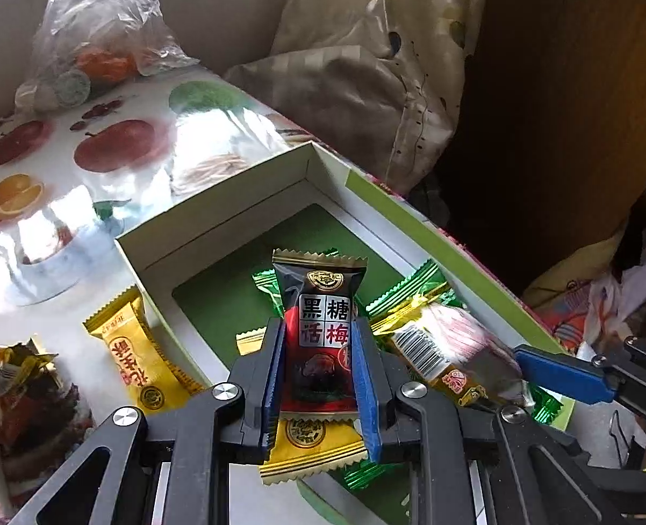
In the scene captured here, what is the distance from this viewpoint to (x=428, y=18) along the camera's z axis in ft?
1.360

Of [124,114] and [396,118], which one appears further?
[396,118]

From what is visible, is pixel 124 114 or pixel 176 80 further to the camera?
pixel 176 80

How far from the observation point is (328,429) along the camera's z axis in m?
0.109

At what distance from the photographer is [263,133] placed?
277 mm

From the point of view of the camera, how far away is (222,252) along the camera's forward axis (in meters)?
0.195

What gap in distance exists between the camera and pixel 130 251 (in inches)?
6.20

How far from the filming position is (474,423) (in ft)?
0.230

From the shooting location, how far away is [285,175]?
0.224 meters

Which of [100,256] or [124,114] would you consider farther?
[124,114]

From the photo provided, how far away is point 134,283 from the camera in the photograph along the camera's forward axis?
6.86 inches

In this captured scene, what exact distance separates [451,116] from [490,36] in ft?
0.973

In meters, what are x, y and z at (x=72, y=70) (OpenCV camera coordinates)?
(-0.286, -0.215, 0.247)

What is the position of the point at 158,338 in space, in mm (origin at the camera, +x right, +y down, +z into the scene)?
(-85, 41, 155)

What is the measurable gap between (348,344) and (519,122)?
821mm

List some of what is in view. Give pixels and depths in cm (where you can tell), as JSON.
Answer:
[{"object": "yellow snack", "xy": [140, 357], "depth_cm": 13.4}, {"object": "fruit-print counter", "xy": [113, 164], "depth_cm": 22.9}, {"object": "dark red-and-black snack packet", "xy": [320, 314], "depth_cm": 11.8}, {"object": "clear plastic bag", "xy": [97, 24]}, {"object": "open box", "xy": [231, 217], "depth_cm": 21.0}]

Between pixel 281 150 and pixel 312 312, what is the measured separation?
0.187 m

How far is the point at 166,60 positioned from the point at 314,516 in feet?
1.354
